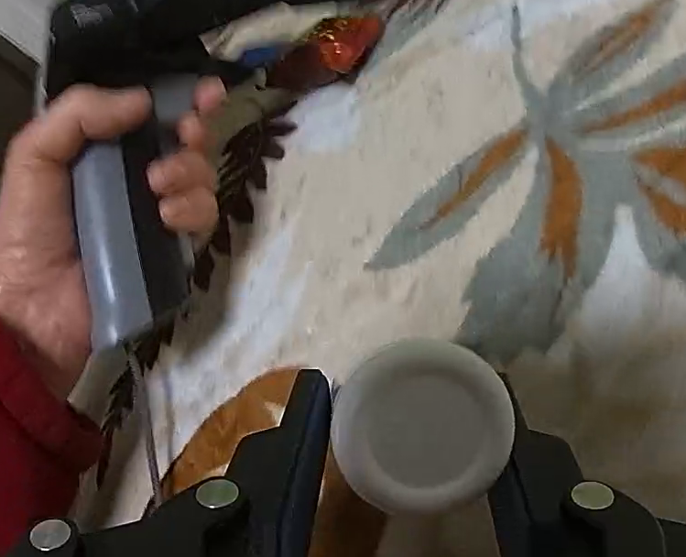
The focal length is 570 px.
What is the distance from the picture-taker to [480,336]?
16.1 cm

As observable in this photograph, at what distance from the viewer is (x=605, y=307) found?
0.14 meters

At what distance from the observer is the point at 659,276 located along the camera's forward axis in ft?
0.43

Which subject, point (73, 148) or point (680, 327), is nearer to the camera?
point (680, 327)

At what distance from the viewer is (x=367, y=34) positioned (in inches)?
11.25

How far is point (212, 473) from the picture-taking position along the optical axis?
0.21 metres

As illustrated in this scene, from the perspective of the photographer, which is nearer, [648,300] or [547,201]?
[648,300]

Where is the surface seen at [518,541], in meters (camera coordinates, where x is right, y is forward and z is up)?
(0.026, 0.076, -0.041)

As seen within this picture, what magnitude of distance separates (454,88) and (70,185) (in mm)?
166

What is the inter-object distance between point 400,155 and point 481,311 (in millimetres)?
88

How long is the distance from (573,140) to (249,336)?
0.15 metres

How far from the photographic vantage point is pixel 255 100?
0.34 meters

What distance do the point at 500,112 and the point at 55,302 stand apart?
0.19 m

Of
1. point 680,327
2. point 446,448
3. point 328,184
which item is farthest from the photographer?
point 328,184

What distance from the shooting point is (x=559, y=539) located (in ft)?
0.24

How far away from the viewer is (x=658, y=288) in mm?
129

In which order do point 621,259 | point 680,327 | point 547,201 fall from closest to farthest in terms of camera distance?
point 680,327 → point 621,259 → point 547,201

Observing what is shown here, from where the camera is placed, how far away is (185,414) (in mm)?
241

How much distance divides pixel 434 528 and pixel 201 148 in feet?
0.59

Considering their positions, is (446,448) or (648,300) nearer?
(446,448)

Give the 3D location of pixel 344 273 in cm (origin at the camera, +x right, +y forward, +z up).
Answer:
(0.1, 21.7, 0.2)

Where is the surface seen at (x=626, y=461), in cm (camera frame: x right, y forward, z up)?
(6.5, 11.5, -4.4)

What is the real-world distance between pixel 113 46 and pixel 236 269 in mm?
119
